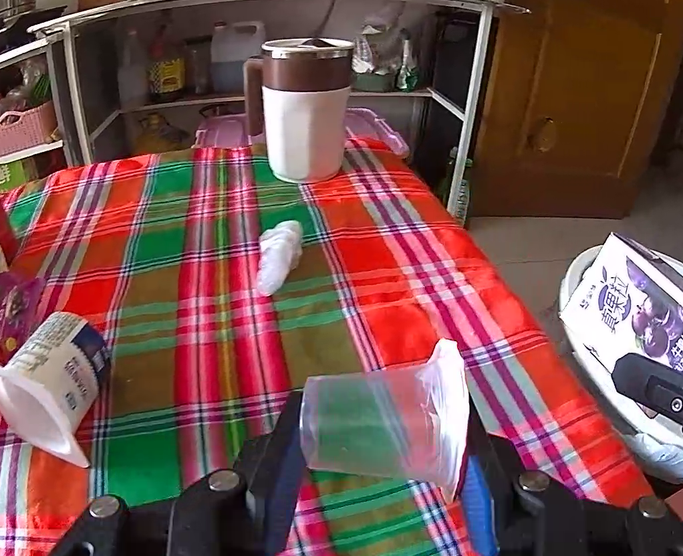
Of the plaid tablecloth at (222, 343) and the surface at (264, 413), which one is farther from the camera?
The plaid tablecloth at (222, 343).

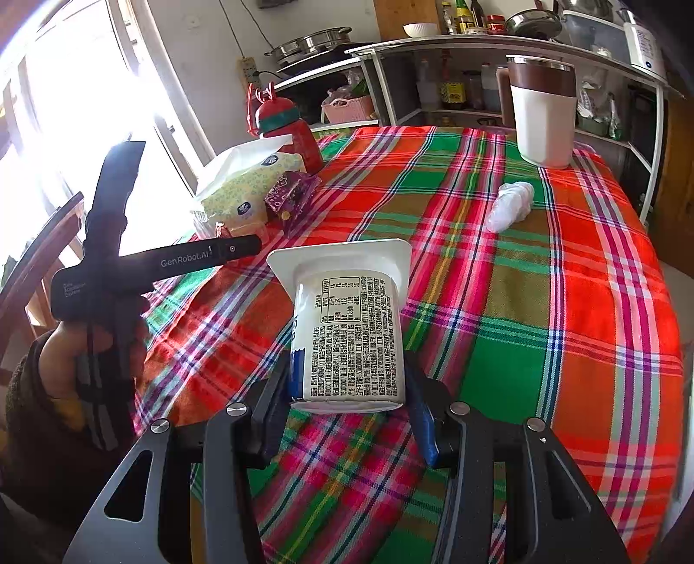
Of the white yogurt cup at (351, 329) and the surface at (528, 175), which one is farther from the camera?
The surface at (528, 175).

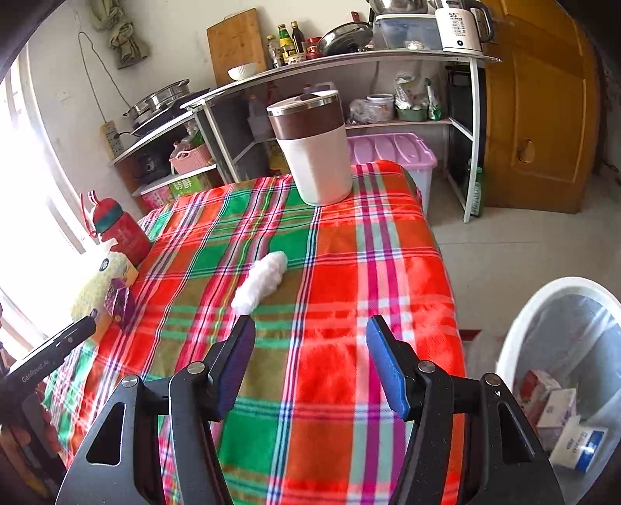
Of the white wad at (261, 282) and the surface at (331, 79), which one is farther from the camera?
The surface at (331, 79).

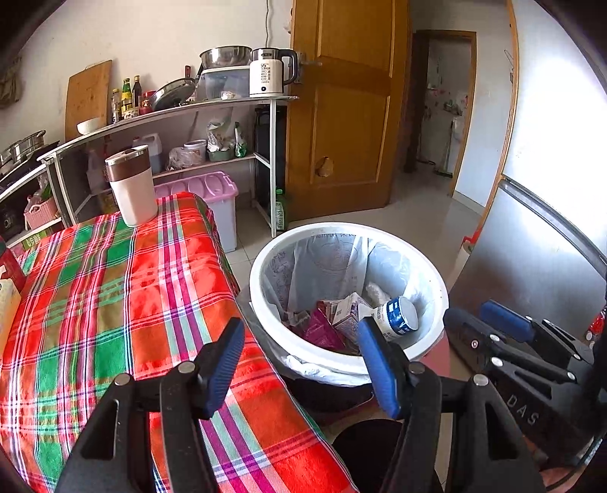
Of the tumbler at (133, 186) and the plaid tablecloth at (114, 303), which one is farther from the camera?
The tumbler.

